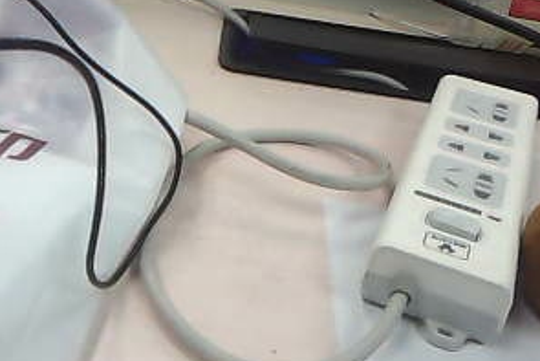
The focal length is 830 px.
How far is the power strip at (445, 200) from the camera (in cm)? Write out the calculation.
Physical size ≈ 5.4 cm
Edge pixels: (398, 186), (522, 225)
Apparent size = sqrt((522 - 398)^2 + (225 - 186)^2) = 130 px
Distance = focal length * physical size / apparent size = 830 * 5.4 / 130 = 34.5 cm
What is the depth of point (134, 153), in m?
0.376
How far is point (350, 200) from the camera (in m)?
0.425
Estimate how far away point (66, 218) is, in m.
0.330
